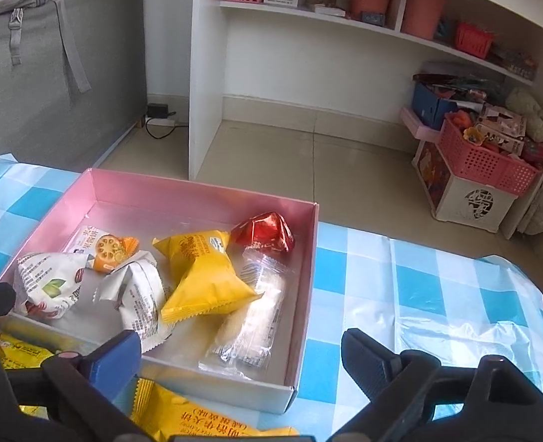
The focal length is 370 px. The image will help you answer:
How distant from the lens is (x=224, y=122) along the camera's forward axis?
50.02 inches

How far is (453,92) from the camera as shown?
968 millimetres

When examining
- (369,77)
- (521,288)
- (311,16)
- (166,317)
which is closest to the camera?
(166,317)

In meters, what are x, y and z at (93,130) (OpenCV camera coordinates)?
(-0.446, -0.236, 0.848)

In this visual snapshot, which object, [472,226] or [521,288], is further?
[472,226]

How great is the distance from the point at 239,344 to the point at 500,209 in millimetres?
1013

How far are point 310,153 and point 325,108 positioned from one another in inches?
7.74

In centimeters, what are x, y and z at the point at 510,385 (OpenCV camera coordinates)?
(5.9, 3.8, 7.0)

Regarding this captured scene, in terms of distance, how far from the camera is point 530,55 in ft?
2.852

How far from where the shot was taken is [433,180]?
3.519ft

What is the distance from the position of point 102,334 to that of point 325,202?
0.798 meters

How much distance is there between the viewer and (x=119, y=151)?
3.402ft

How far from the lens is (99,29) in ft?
2.444

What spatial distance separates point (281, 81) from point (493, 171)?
731 mm

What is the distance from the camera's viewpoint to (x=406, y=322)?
32.2cm

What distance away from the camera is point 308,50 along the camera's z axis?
1.123 metres

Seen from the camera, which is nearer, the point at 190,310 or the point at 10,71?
the point at 190,310

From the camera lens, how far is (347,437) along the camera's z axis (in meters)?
0.056

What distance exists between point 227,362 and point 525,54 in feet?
3.979

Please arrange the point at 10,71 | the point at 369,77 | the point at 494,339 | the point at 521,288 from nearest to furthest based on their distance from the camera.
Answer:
the point at 494,339 → the point at 521,288 → the point at 10,71 → the point at 369,77

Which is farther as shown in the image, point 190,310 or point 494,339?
point 494,339

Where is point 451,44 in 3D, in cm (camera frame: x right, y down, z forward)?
(54.2, -52.8, 92.5)

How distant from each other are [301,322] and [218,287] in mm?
66
